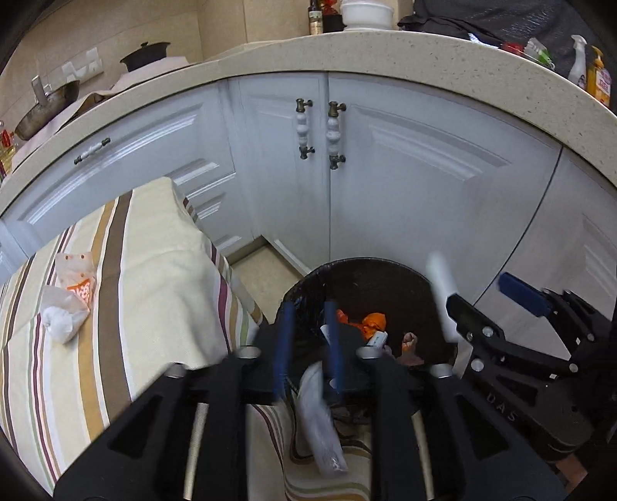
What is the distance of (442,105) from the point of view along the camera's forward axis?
202mm

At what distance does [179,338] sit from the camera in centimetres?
13.6

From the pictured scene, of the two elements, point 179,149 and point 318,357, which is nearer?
point 318,357

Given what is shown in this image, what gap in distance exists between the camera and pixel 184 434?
0.166ft

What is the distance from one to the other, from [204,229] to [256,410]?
0.721 metres

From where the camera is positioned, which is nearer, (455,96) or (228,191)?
(455,96)

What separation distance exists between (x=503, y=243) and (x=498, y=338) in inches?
8.18

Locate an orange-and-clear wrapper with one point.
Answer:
(77, 278)

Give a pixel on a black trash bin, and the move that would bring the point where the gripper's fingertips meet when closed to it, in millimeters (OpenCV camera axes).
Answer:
(370, 273), offset (107, 9, 279)

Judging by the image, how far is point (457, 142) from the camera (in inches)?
8.52

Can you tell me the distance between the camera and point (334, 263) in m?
0.401

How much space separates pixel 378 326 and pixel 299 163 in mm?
364

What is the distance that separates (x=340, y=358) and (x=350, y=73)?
351mm

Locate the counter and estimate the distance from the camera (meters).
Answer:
(347, 50), 0.220 meters

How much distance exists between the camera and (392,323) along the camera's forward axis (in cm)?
40.0

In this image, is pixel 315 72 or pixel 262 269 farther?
pixel 262 269

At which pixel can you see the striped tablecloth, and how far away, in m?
(146, 308), 0.152 m

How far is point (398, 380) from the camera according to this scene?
0.065 meters

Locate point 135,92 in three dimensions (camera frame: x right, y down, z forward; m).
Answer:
(-0.421, -0.380, 0.364)

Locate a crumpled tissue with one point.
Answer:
(59, 323)

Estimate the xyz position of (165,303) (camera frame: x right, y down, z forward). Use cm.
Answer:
(-11.0, 4.2, 15.5)

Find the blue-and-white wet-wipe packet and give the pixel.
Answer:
(322, 424)

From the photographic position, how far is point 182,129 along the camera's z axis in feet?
1.733
